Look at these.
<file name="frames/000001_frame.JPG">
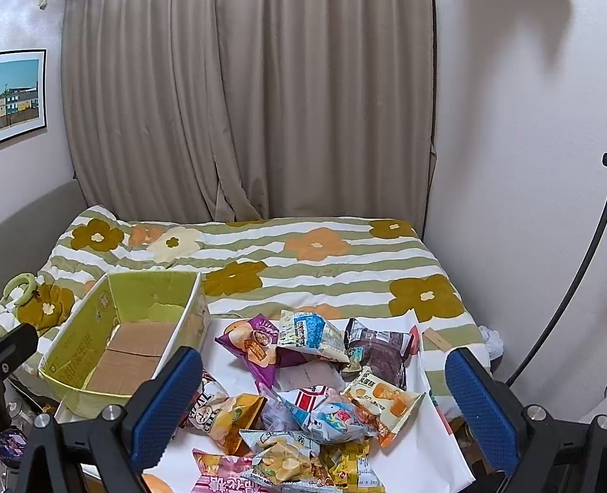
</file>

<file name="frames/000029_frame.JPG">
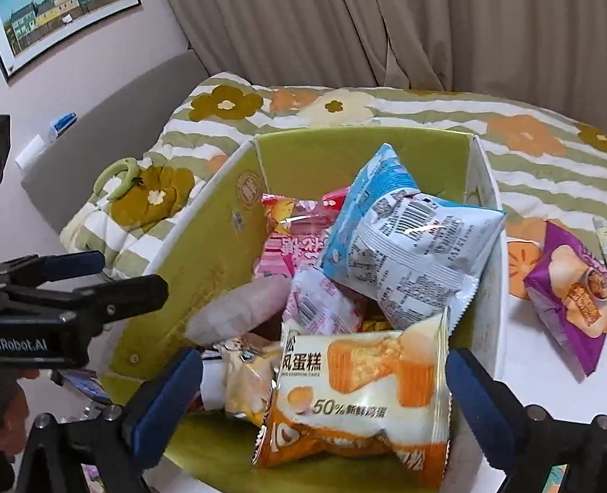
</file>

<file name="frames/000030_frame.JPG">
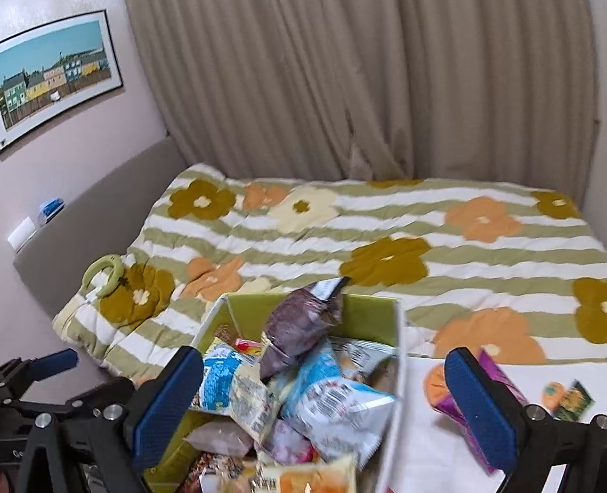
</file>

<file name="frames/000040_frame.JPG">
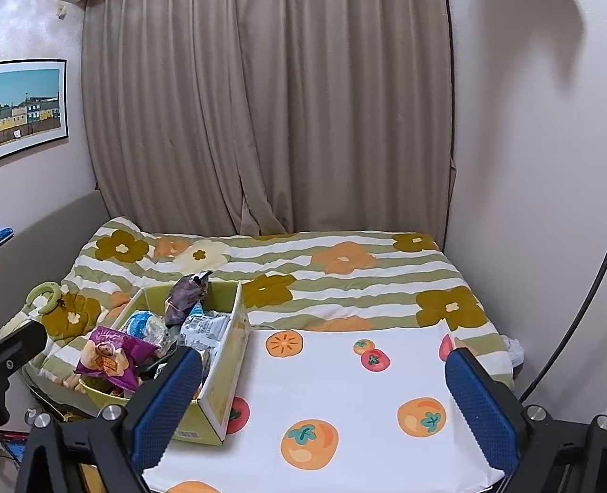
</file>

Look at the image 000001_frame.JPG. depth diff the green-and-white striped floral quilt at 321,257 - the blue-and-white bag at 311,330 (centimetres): 74
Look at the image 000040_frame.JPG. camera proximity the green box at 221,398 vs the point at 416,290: green box at 221,398
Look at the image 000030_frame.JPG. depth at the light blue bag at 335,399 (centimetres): 24
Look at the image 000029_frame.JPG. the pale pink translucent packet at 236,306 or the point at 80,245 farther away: point at 80,245
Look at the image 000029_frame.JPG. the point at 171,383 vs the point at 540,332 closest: point at 171,383
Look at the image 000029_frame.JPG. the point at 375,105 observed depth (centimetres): 97
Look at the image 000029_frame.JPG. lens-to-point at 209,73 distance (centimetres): 134
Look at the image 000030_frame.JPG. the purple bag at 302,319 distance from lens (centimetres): 30
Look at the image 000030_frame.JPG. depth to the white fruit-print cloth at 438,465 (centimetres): 25
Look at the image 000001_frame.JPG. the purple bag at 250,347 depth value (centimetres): 48
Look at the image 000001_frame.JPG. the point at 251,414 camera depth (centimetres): 35
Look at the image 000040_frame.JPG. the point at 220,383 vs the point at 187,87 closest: point at 220,383
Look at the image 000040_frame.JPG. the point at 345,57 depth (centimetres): 126
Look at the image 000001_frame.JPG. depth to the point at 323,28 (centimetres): 116
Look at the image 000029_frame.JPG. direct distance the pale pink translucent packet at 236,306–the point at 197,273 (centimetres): 5
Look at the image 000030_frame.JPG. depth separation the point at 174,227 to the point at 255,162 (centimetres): 44
